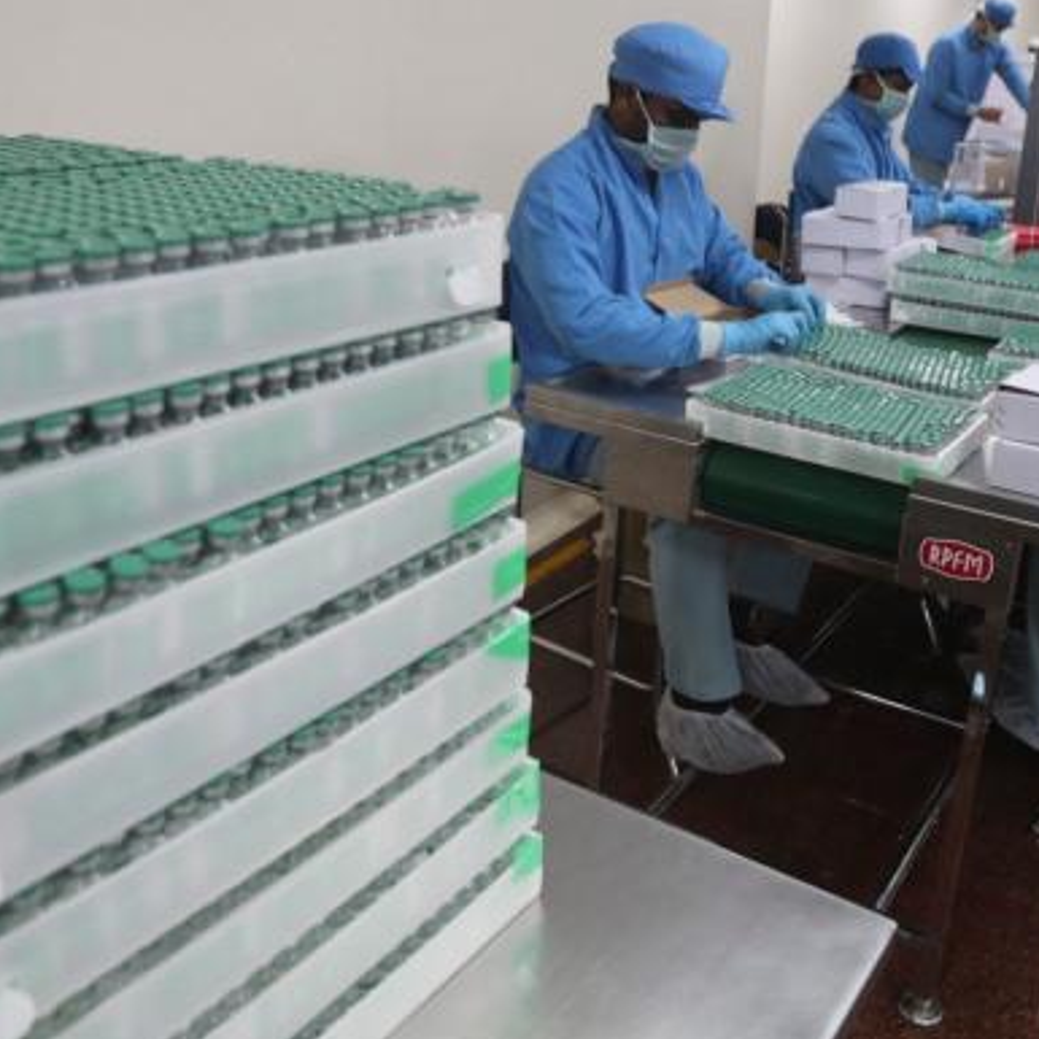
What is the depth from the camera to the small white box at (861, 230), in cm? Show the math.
Edge pixels: (802, 226), (910, 233)
Real size across the line of sight ≈ 28.5 cm
Apparent size = √((910 − 802)² + (233 − 226)²) = 108 px
Focal length ≈ 1130 px
Distance from the camera = focal length × real size ÷ apparent size = 1130 × 28.5 ÷ 108 = 298.2 cm
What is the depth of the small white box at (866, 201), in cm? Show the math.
Edge pixels: (832, 205), (908, 205)
Real size across the line of sight ≈ 19.6 cm
Apparent size = 908 − 832 = 76 px
Distance from the camera = focal length × real size ÷ apparent size = 1130 × 19.6 ÷ 76 = 291.4 cm
